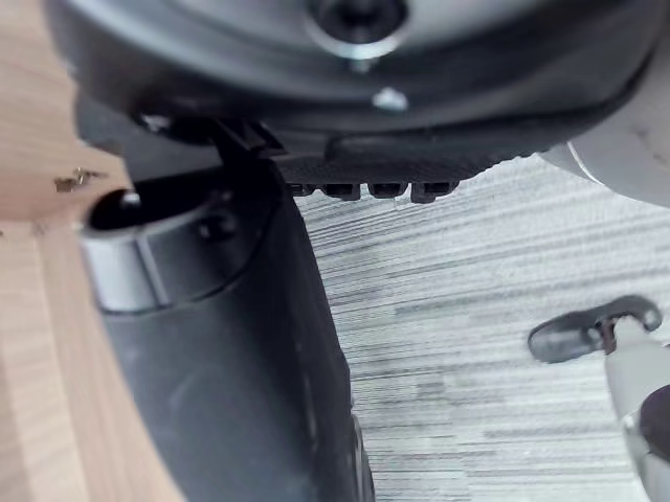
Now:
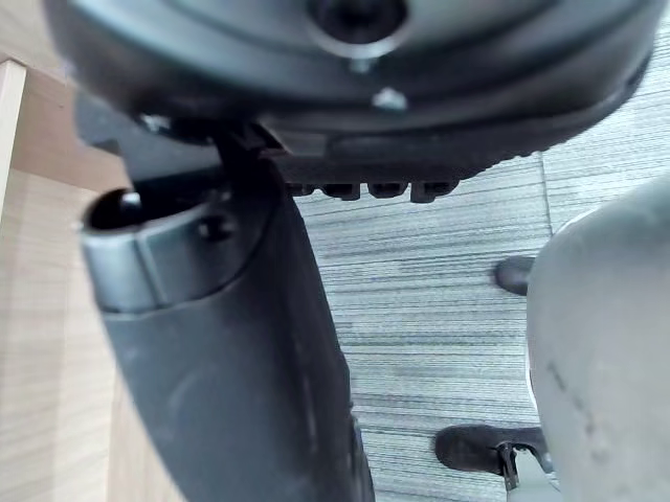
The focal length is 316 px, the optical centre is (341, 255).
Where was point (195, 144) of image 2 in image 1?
on the gripper
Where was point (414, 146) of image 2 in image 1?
on the gripper
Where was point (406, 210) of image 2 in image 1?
hidden
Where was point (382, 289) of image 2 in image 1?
hidden
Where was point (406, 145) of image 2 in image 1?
on the gripper
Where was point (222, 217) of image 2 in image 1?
on the gripper
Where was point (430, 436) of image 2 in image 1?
hidden
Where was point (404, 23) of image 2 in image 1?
on the gripper
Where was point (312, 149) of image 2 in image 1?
on the gripper
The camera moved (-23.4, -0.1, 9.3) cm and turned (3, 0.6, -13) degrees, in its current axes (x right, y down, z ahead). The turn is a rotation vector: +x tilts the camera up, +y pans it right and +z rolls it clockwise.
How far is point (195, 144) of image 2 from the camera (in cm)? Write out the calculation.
Same point in image 1: it moves with the camera, so can't triangulate
Depth by eye ≈ 5.0 cm
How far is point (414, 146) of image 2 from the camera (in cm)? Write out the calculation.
Same point in image 1: it moves with the camera, so can't triangulate
Depth by eye ≈ 6.3 cm
